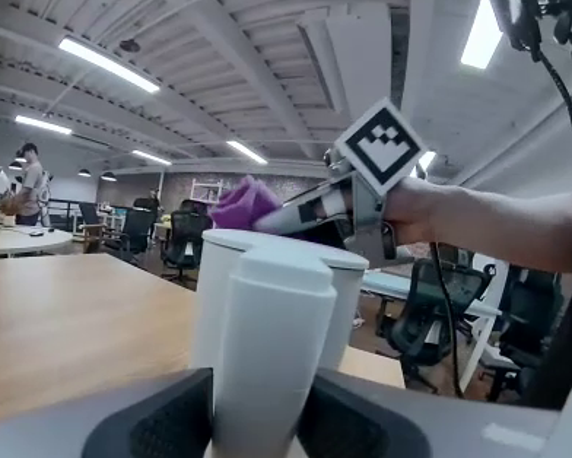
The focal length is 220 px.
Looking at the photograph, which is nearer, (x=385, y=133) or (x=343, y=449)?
(x=343, y=449)

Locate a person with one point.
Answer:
(31, 181)

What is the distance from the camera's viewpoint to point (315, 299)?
0.073 m

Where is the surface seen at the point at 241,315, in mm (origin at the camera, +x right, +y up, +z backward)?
(-16, -30, -72)

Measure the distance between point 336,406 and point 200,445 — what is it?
70 millimetres

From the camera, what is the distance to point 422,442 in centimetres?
3.7

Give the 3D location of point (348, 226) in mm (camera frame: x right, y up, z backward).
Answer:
(59, 3, -206)

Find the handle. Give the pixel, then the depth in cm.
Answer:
(261, 365), 7.1 cm

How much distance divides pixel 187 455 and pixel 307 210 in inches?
7.87

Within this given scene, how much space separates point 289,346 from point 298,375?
0.014 metres

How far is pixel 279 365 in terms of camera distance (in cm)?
7.2

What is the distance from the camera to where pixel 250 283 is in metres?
0.072

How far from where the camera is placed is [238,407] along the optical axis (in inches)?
2.80

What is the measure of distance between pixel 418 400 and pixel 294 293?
2.38 inches

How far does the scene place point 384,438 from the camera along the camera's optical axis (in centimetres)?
4.5

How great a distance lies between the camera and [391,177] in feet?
0.610

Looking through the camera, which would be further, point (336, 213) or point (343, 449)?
point (336, 213)

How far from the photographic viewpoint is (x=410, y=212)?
20.3 cm

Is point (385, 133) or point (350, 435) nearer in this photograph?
point (350, 435)
